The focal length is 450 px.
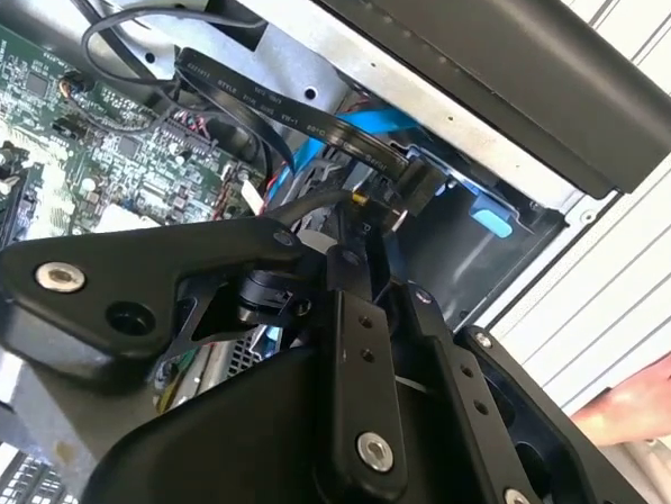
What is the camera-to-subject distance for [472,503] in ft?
0.220

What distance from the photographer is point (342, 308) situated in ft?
0.310

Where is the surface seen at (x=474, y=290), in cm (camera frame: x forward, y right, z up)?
(18.8, 5.9, -1.6)

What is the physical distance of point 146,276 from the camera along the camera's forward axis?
79 mm

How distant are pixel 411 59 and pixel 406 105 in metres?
0.013

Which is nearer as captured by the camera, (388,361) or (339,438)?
(339,438)

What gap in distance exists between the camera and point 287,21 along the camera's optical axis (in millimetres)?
120

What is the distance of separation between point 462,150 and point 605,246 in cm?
27.8

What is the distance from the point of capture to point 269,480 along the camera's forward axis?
2.46 inches

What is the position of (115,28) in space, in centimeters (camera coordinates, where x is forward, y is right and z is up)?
(26.5, -13.1, 13.3)

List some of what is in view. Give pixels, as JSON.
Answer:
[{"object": "black wire connector", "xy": [419, 179]}]

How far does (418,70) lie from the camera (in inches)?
4.99

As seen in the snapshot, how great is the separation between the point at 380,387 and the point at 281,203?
0.162 metres

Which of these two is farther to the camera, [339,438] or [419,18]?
[419,18]

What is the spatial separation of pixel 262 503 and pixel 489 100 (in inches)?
4.70

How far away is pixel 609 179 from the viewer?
140 millimetres

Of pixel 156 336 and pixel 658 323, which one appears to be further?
pixel 658 323

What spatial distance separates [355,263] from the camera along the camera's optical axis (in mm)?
124
